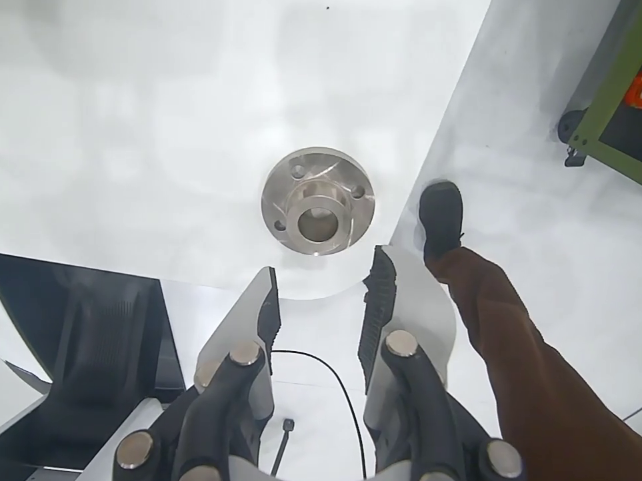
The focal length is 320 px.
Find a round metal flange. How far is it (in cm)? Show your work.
Pixel: (316, 201)
Edges: (261, 201), (375, 201)
Apparent size = 375 - 261 = 114 px
Physical size ≈ 5.6 cm
Depth = focal length * physical size / apparent size = 320 * 5.6 / 114 = 15.7 cm
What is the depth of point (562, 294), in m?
1.060
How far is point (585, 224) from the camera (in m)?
0.900
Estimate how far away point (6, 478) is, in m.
0.485
